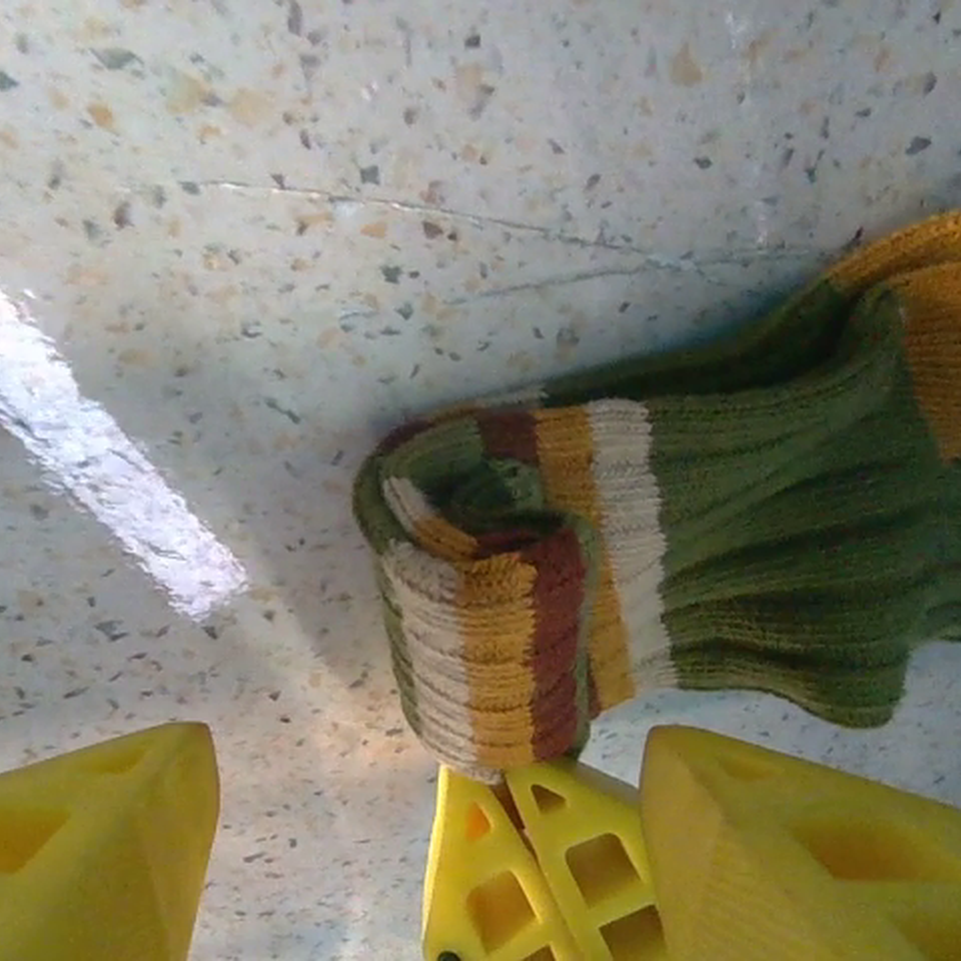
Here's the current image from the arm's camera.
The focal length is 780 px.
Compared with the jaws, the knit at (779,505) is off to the right.
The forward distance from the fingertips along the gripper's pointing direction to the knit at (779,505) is 5.8 cm.
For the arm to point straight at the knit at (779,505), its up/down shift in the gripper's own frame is 0.4 cm up.
